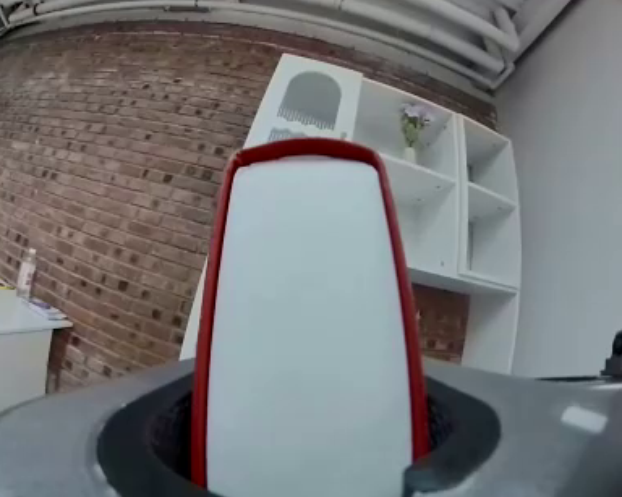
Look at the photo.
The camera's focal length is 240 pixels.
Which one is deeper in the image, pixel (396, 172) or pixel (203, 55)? pixel (203, 55)
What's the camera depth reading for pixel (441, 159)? about 86 cm
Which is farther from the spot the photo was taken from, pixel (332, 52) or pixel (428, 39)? pixel (332, 52)
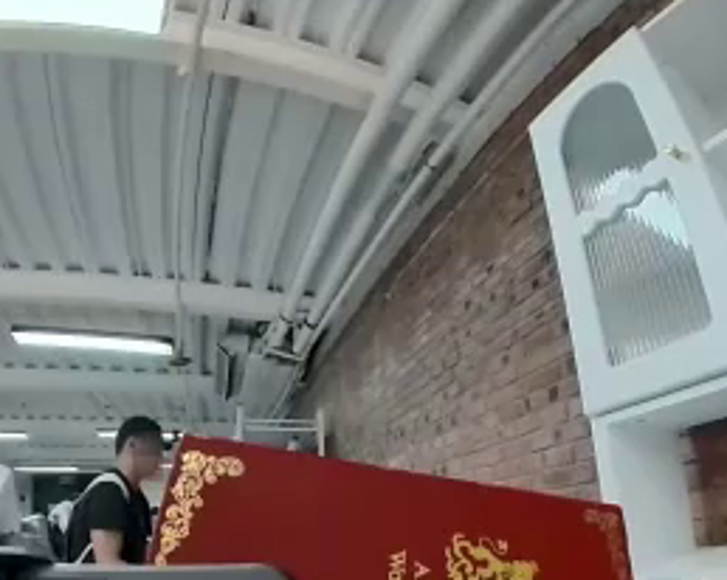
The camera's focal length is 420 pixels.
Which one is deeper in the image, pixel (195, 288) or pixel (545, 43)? pixel (195, 288)
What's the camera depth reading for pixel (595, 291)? about 63 cm
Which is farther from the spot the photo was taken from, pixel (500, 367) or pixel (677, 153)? pixel (500, 367)
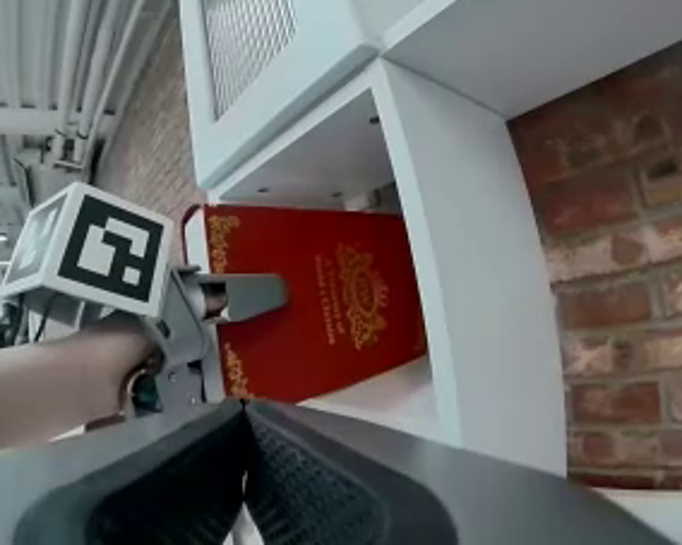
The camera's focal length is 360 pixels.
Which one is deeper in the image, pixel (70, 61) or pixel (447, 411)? pixel (70, 61)
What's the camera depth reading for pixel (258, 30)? about 31 cm
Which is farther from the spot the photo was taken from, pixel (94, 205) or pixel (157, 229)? pixel (157, 229)
